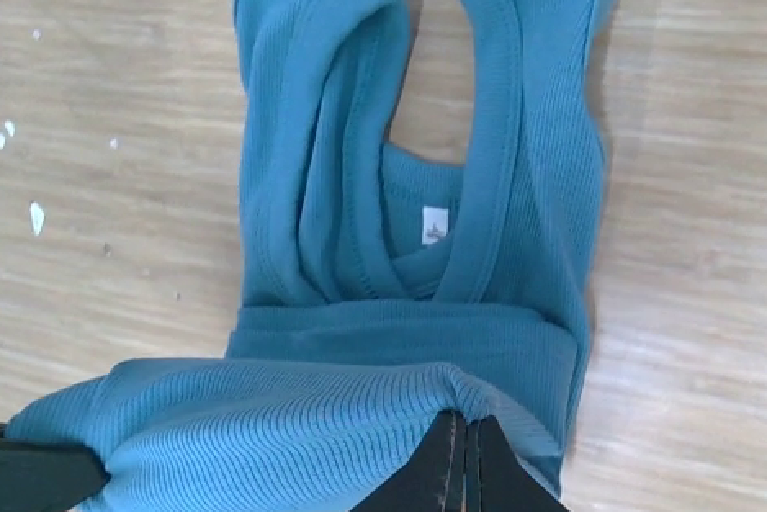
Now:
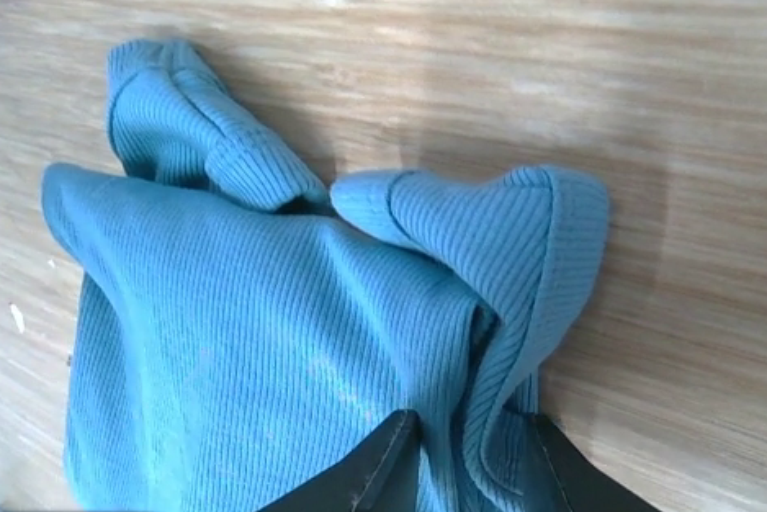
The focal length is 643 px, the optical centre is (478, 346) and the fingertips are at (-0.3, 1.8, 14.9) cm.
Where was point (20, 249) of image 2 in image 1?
[70, 136]
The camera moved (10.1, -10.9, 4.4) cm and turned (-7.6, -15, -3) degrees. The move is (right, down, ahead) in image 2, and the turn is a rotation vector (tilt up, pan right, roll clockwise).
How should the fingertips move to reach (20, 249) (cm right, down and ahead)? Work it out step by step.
Same point in image 1: (70, 136)
Lens distortion: small
Without the rotation = (70, 136) rotated by (7.6, 15, 3) degrees = (275, 52)
Parallax in x = 275 − 20 = 255 px
Pixels from centre = 275 − 478 = -203 px
Depth = (focal length × move right − pixels from centre × move ahead) / parallax = (643 × 10.1 − (-203) × 4.4) / 255 = (6494.3 − (-893.2)) / 255 = 7387.5 / 255 = 29.0 cm
Right of the camera ≈ -21.0 cm
Down from the camera ≈ -4.4 cm
Offset = (right, down, depth) − fingertips = (-21.0, -4.4, 29.0) − (-0.3, 1.8, 14.9) = (-20.7, -6.2, 14.1) cm
Between the fingers? no
